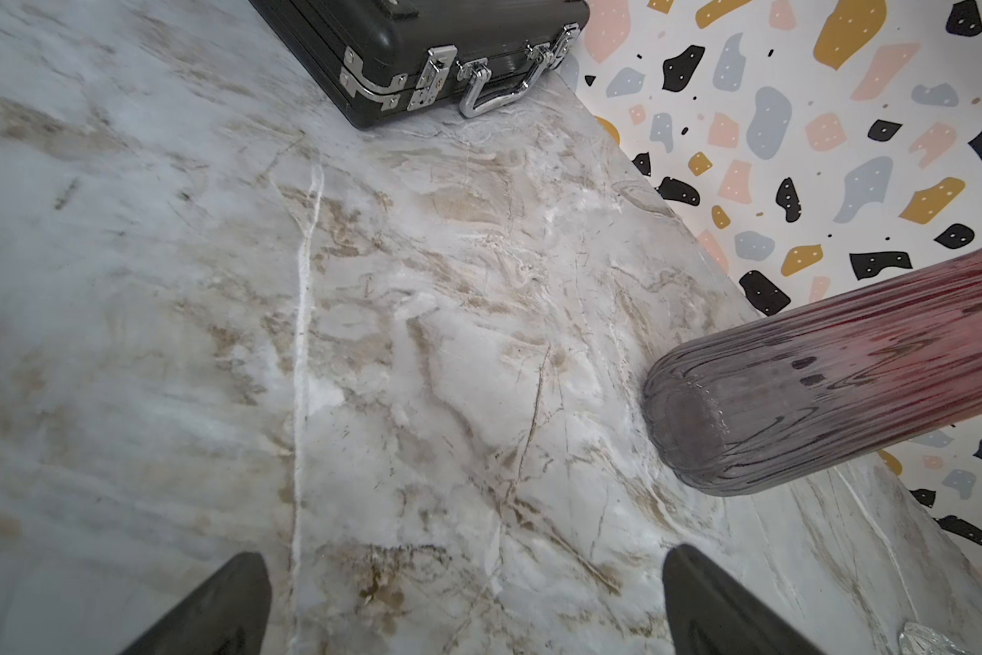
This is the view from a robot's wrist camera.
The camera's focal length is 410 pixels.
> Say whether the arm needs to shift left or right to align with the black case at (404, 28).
left
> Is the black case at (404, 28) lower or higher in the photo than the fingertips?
higher
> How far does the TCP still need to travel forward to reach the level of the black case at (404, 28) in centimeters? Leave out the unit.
22.1
